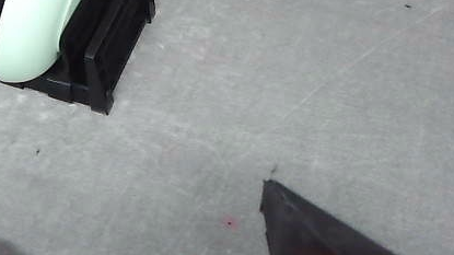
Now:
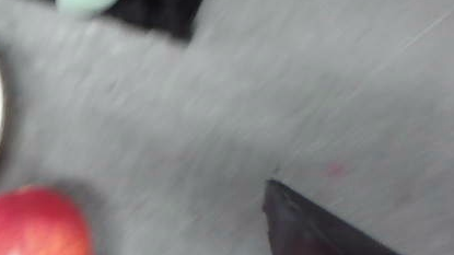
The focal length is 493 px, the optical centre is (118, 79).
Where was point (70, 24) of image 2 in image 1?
[0, 94]
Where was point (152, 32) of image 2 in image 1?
[75, 102]
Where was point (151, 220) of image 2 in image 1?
out of view
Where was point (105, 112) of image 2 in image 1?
[30, 174]
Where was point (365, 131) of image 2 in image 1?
[254, 188]
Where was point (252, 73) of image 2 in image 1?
[161, 139]
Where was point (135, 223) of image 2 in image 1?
out of view
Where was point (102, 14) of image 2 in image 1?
[32, 83]
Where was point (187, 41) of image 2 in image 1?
[106, 110]
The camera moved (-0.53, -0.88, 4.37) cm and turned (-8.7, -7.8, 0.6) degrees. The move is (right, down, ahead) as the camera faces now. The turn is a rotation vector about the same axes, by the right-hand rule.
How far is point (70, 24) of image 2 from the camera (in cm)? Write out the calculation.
Match in image 1: (0, 94)
Lens distortion: small
With the camera's turn undone = (0, 94) rotated by (8.7, 7.8, -0.6) degrees = (68, 20)
Shift in y = 20 - 24 = -4 px, too small to triangulate
Depth by eye ≈ 40.4 cm
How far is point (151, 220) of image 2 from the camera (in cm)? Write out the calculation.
Match in image 1: out of view, so can't triangulate
Depth by eye ≈ 31.9 cm
